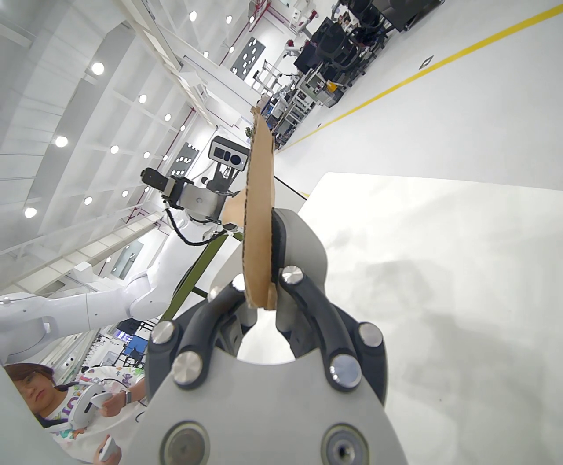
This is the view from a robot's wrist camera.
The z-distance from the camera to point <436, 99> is 1.39 m.
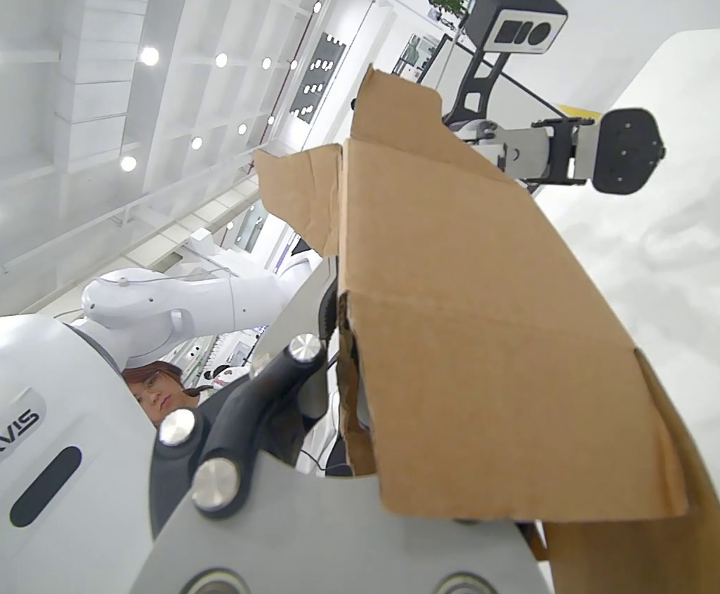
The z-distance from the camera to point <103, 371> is 0.37 m.
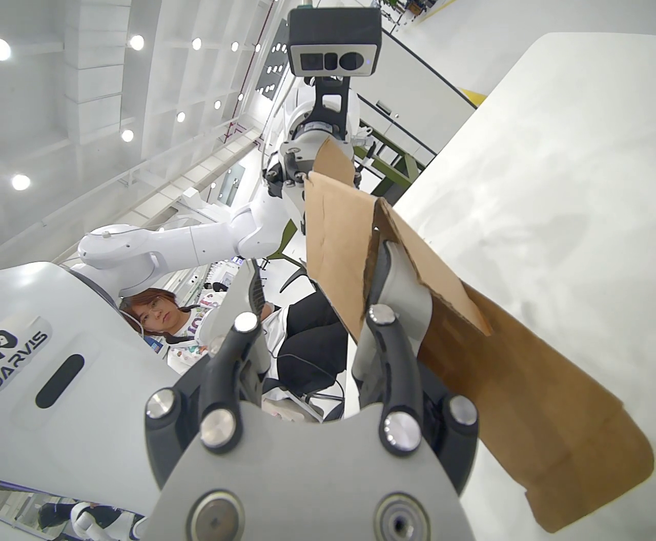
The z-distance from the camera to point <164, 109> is 4.51 m.
